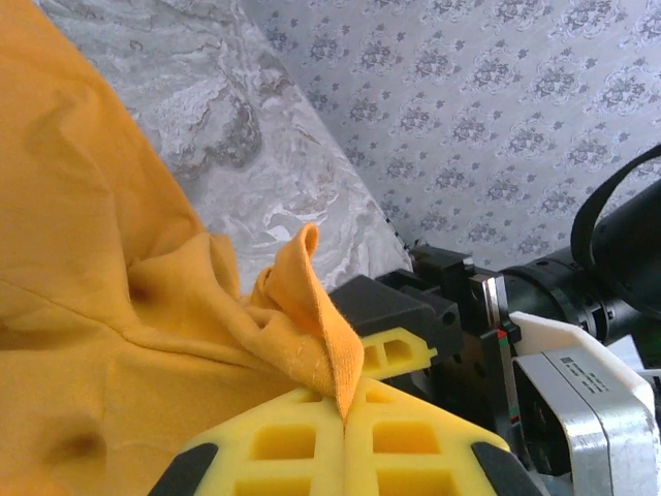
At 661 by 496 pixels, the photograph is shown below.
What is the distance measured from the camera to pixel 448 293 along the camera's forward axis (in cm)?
17.7

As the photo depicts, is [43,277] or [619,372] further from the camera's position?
[43,277]

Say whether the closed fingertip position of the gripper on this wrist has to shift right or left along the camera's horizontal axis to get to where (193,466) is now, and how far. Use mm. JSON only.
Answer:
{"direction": "left", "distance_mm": 22}

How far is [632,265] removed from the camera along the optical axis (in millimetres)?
169

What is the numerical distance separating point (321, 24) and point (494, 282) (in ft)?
1.932

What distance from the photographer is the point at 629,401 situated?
11.4 cm

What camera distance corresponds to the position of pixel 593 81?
53.6 centimetres

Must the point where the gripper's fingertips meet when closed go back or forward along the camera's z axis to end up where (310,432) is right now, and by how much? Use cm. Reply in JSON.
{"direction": "back", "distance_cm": 2.3}

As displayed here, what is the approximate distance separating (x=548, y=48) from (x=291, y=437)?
0.626 m

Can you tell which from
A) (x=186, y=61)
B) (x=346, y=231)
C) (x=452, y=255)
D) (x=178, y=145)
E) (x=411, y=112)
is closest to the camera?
(x=452, y=255)

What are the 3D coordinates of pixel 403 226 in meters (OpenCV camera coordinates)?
(0.126, -0.041, 0.757)

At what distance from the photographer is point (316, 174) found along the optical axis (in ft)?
1.821

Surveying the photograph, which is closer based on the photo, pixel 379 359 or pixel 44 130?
pixel 379 359

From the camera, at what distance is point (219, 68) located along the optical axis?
1.563ft

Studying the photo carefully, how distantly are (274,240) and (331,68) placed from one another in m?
0.355

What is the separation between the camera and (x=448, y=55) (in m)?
0.583

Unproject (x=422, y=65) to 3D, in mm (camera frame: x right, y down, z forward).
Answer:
(131, -274, 603)

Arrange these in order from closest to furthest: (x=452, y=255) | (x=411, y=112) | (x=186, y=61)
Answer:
(x=452, y=255), (x=186, y=61), (x=411, y=112)

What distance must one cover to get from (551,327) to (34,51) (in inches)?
15.30

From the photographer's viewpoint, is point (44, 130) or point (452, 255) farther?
point (44, 130)

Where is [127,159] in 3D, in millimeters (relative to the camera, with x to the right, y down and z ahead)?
(-174, -74, 337)

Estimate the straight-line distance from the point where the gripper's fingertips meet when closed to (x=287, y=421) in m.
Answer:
0.024

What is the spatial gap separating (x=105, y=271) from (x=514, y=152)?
581mm

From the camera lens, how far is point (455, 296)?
7.02 inches

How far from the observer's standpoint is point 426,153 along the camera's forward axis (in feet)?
2.200

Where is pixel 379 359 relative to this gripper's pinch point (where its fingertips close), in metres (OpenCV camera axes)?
(0.015, 0.007, 0.060)

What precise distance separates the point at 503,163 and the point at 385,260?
0.242 meters
